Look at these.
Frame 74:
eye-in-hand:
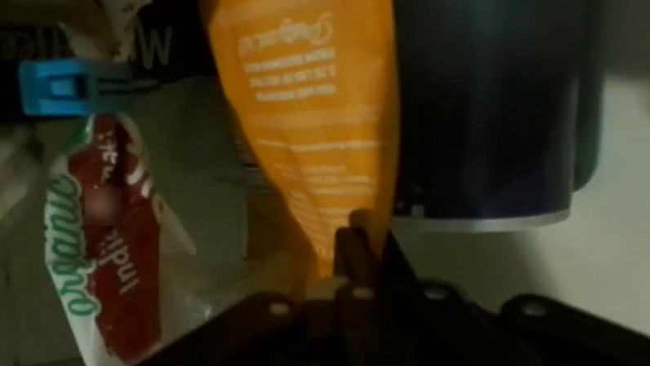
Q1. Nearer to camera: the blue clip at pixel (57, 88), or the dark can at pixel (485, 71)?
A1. the blue clip

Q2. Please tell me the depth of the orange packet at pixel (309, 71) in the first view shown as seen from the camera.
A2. 0.166 meters

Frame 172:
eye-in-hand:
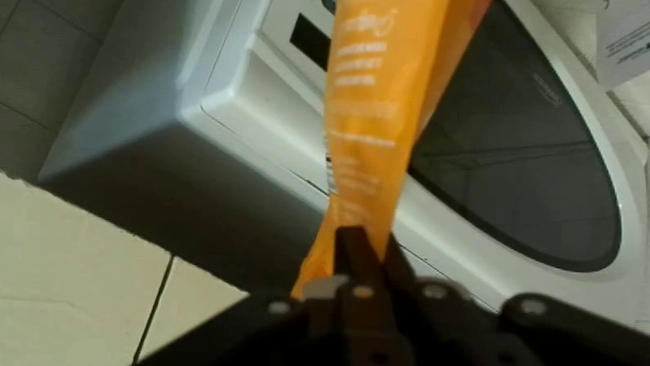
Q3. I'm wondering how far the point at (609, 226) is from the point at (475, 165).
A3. 0.190 meters

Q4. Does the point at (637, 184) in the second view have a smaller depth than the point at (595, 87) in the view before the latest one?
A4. no

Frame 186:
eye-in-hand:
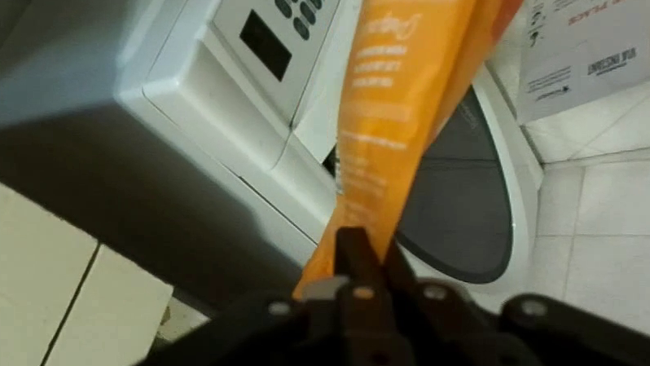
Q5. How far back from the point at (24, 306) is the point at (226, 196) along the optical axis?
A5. 0.145 meters

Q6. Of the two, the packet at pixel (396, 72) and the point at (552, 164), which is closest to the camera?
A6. the packet at pixel (396, 72)

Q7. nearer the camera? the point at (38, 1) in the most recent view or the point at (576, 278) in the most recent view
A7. the point at (38, 1) in the most recent view

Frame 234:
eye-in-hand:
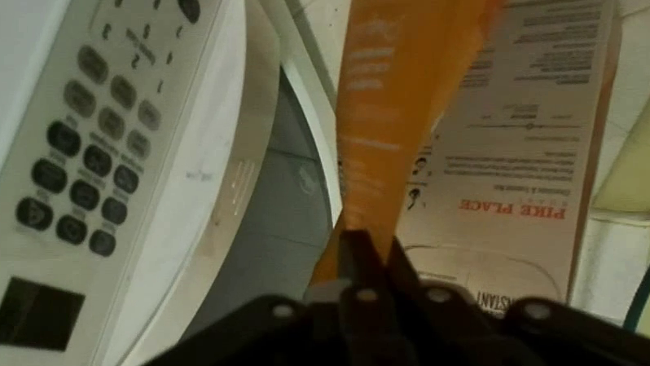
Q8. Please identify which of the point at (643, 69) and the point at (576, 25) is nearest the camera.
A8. the point at (576, 25)

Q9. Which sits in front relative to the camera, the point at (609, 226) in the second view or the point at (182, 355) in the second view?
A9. the point at (182, 355) in the second view

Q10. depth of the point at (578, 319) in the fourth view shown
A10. 0.123 meters

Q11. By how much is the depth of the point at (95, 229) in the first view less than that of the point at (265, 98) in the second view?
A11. 0.125 meters

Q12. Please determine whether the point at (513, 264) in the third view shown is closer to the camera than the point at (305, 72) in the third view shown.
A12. no

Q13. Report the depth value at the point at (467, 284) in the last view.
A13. 0.271 meters

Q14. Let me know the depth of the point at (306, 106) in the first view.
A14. 0.171 meters

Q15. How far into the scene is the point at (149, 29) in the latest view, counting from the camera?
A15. 0.198 meters

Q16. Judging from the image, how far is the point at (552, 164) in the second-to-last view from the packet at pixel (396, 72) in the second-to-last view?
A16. 0.568 meters

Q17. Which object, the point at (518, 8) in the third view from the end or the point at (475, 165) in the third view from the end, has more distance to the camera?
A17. the point at (518, 8) in the third view from the end

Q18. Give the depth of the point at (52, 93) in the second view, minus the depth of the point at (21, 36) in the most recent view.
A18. 0.374 meters

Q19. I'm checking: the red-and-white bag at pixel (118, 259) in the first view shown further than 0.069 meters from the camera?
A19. yes

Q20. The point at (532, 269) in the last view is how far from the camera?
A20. 0.260 meters

